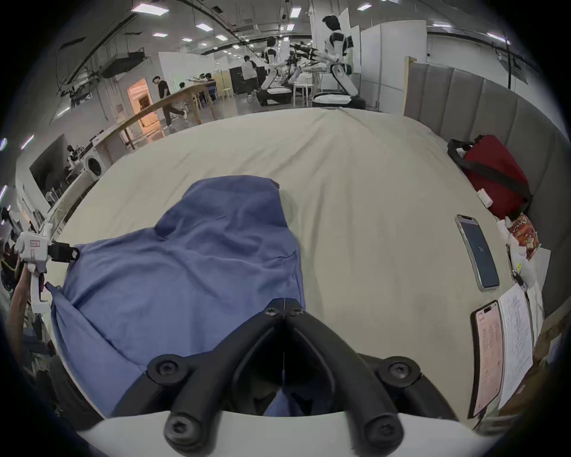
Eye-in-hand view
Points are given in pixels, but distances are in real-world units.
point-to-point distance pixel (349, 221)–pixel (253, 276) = 14.2 centimeters.
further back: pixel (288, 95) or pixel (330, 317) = Pixel (288, 95).
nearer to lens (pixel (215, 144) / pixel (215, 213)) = Pixel (215, 213).
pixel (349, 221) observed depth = 21.6 centimeters.
